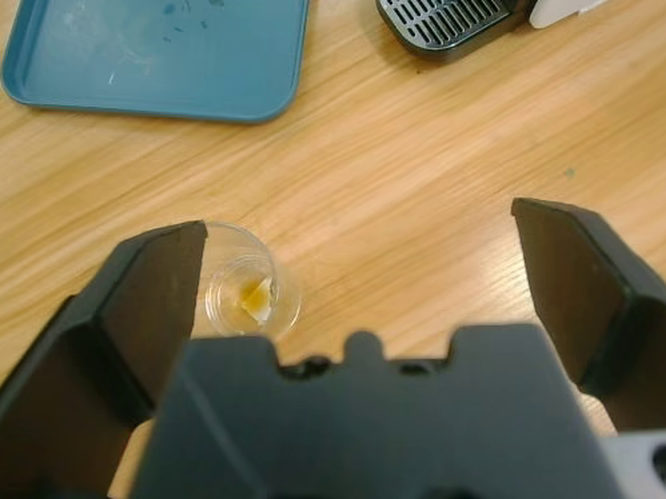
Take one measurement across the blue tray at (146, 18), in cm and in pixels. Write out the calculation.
Actual size ≈ 24.1 cm
Opposite edges: (20, 5), (305, 27)
Apparent size = sqrt((305 - 20)^2 + (27 - 5)^2) = 286 px
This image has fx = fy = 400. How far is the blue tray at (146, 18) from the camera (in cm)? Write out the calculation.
Depth = focal length * actual size / apparent size = 400 * 24.1 / 286 = 33.7 cm
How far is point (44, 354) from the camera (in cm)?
6.4
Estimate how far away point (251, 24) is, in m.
0.32
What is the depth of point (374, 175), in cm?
29.3
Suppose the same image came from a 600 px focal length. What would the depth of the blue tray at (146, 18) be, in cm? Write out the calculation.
Depth = focal length * actual size / apparent size = 600 * 24.1 / 286 = 50.6 cm
